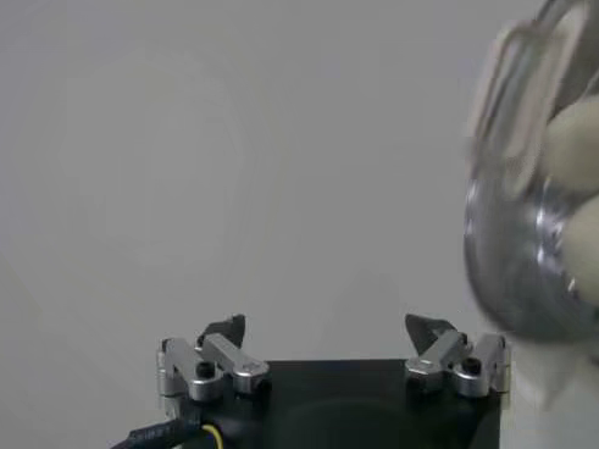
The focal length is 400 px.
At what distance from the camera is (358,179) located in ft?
1.457

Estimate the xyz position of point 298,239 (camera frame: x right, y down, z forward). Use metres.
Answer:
(-0.001, 0.017, 0.449)

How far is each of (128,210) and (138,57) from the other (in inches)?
7.69

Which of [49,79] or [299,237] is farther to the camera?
[49,79]

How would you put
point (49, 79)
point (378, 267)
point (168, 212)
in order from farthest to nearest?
point (49, 79) → point (168, 212) → point (378, 267)

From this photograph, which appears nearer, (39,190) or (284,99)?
(284,99)

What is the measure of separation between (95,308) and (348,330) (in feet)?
1.005

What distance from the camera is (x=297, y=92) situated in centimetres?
46.5

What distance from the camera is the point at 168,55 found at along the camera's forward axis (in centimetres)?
50.3

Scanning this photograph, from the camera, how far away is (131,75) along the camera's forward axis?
510mm

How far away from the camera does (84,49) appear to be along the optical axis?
1.719 ft

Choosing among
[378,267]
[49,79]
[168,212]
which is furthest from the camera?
[49,79]

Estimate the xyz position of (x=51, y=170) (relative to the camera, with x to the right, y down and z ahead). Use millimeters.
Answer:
(-318, -69, 514)

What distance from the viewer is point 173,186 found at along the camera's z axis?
1.586 ft

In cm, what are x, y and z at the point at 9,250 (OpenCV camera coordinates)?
(-37.3, 3.4, 51.4)

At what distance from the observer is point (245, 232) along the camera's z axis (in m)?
0.460

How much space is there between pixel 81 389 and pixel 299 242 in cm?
32.3

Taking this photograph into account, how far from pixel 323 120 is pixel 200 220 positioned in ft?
0.603

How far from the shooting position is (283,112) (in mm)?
466

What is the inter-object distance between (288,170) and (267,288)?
0.135m

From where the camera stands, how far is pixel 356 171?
0.445 metres

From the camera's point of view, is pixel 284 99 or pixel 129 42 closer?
pixel 284 99

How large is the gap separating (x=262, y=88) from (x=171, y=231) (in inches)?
7.89
